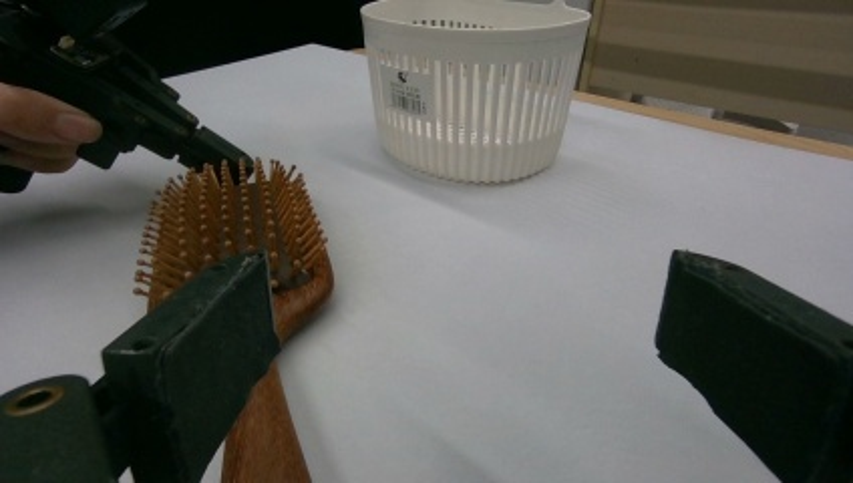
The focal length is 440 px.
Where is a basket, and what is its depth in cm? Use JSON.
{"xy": [475, 59], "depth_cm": 25.2}
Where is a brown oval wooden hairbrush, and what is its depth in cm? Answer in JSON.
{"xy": [220, 216], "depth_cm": 22.5}
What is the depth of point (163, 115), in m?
0.260
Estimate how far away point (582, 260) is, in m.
0.239
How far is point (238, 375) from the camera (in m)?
0.078
